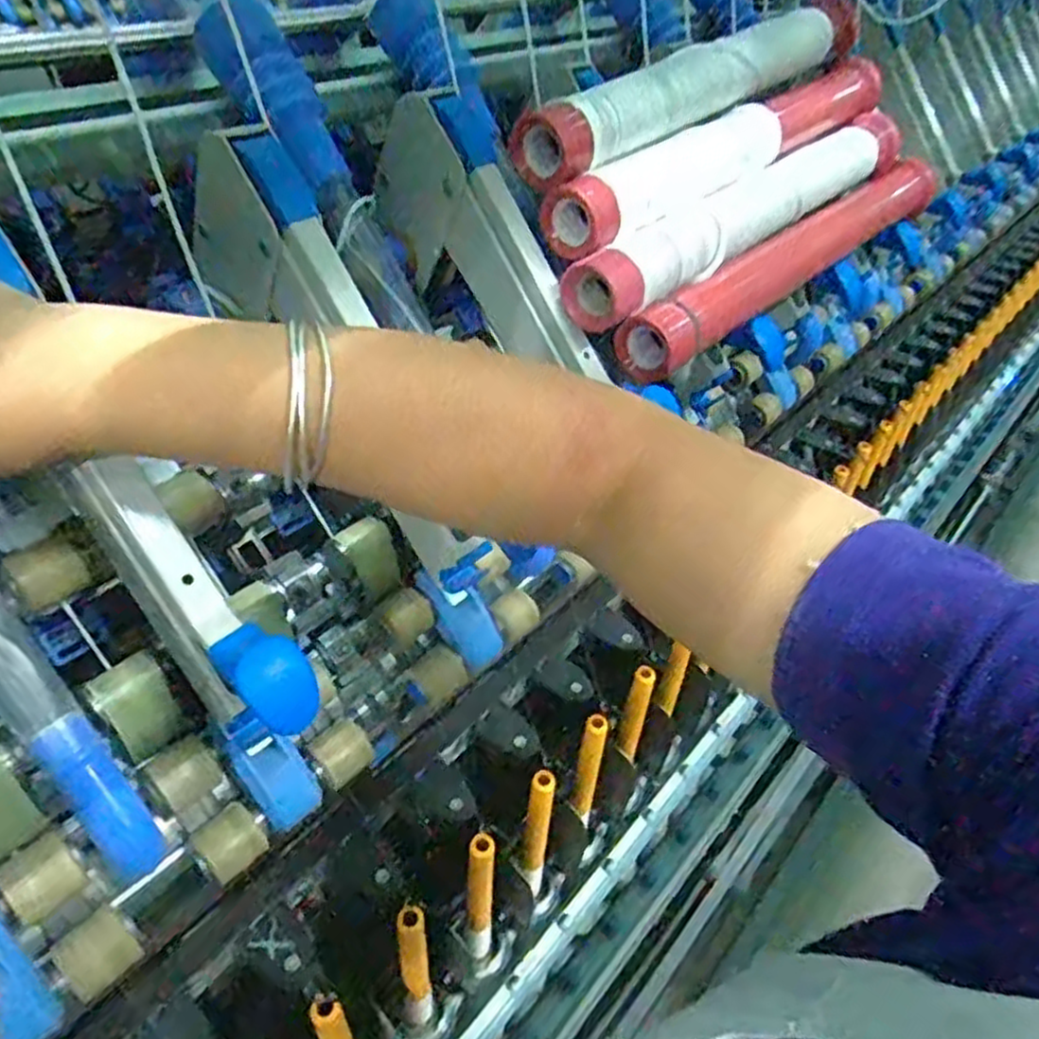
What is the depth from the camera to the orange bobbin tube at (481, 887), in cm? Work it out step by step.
Edge pixels: (483, 832), (477, 930)
Actual size parallel to the image plane ≈ 7.7 cm
Size in pixels = √((483 − 477)² + (930 − 832)²) = 98 px
Focal length ≈ 760 px
Depth = focal length × actual size / size in pixels = 760 × 7.7 / 98 = 59.7 cm
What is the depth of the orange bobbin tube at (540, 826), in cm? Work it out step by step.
Edge pixels: (551, 772), (532, 896)
Actual size parallel to the image plane ≈ 10.7 cm
Size in pixels = √((551 − 532)² + (896 − 772)²) = 125 px
Depth = focal length × actual size / size in pixels = 760 × 10.7 / 125 = 65.1 cm
